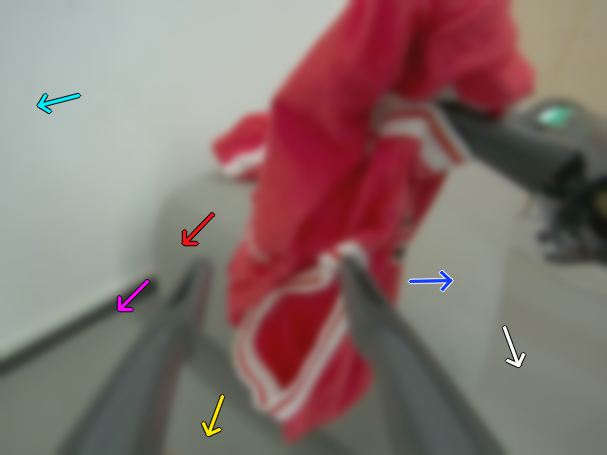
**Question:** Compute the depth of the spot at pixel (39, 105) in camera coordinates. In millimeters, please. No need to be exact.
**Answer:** Approximately 430mm.

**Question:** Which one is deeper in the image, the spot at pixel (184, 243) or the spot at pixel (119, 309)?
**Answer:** The spot at pixel (119, 309).

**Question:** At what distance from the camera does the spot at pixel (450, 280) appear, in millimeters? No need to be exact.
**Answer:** Approximately 413mm.

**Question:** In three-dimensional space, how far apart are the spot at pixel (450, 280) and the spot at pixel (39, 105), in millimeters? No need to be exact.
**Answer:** Approximately 646mm.

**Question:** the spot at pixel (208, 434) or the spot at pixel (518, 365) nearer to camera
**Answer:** The spot at pixel (208, 434).

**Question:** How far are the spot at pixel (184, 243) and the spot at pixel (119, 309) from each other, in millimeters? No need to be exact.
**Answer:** Approximately 356mm.

